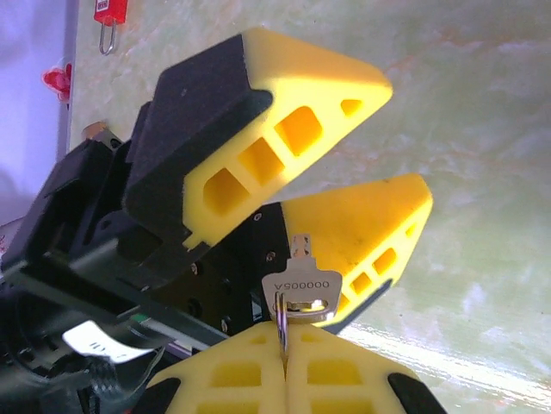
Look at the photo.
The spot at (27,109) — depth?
Around 20.8 inches.
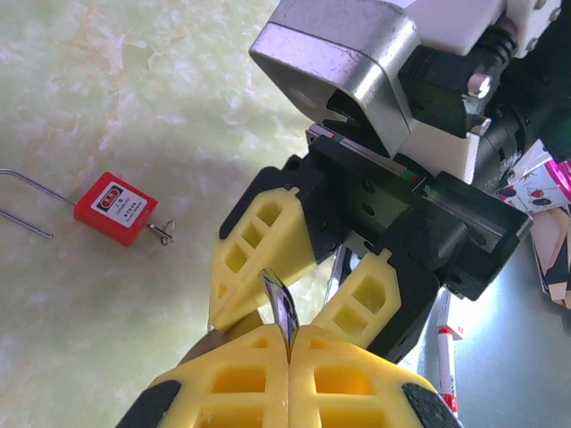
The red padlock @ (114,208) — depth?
Around 10.1 inches.
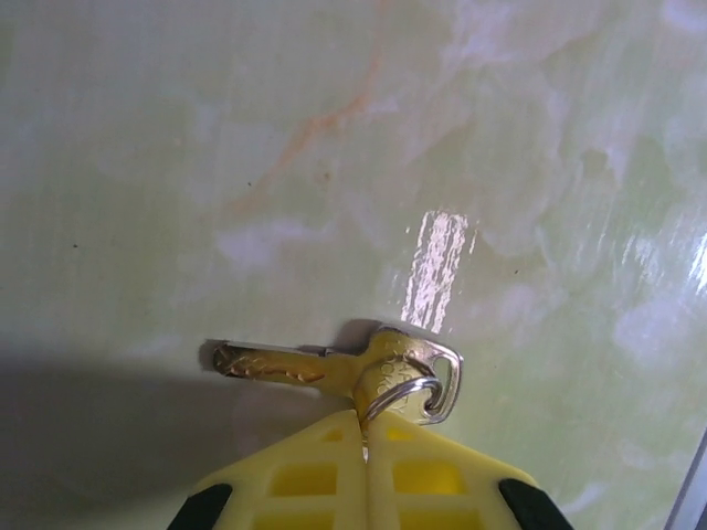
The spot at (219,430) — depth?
Around 3.7 inches.
